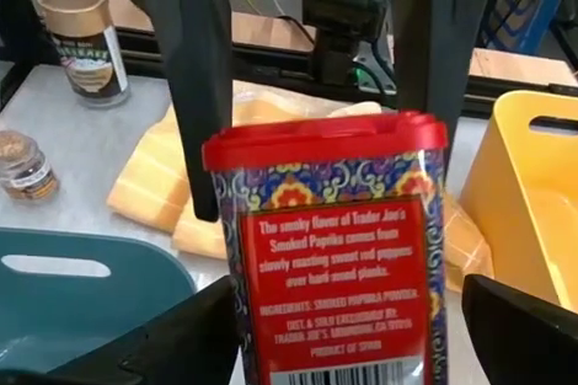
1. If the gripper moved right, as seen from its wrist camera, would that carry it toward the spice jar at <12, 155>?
No
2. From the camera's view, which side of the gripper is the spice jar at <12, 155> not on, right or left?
Right
